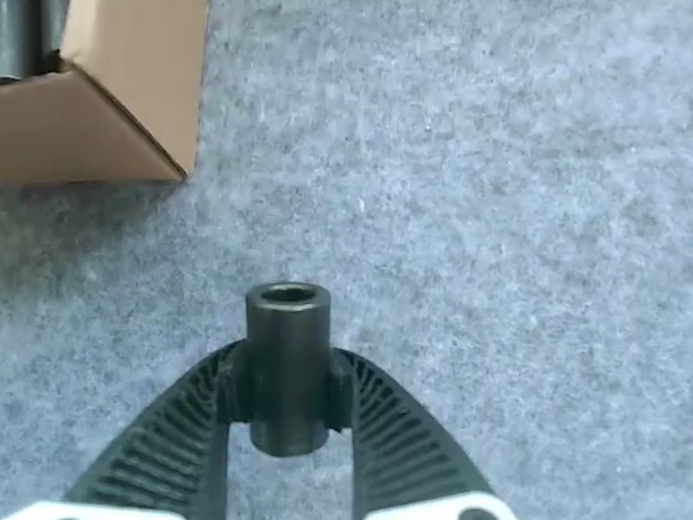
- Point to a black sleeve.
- (x=286, y=333)
